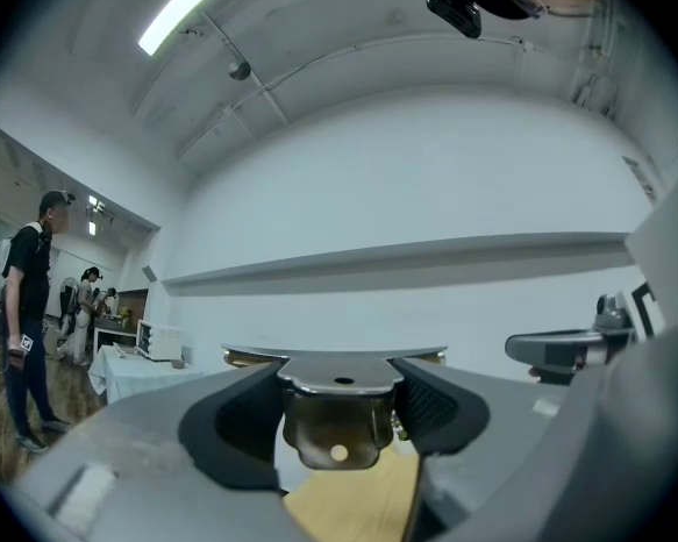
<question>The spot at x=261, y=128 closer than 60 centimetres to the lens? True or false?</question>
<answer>false</answer>
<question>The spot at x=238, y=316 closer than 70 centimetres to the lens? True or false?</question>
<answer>false</answer>
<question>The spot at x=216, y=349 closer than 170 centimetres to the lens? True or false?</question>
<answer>true</answer>
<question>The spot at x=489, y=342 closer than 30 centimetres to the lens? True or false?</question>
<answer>false</answer>
